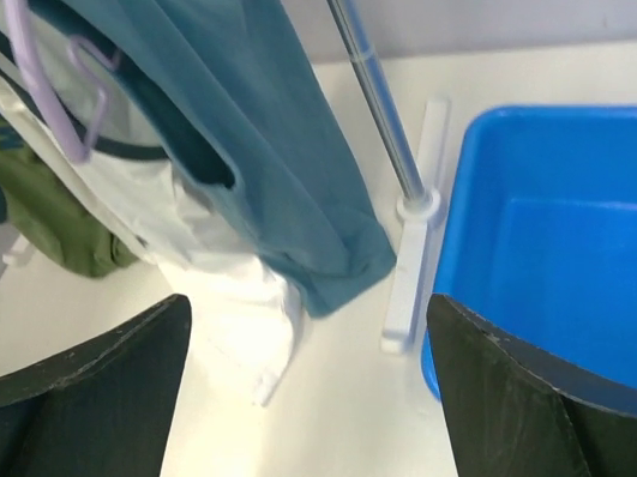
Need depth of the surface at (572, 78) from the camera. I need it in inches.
24.7 in.
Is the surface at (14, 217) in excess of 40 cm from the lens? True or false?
True.
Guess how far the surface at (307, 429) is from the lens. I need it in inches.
19.7 in.
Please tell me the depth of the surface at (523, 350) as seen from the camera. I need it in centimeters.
9.9 cm.
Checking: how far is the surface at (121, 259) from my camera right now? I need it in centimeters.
68.9 cm.
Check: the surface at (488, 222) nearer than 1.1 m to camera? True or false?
True.
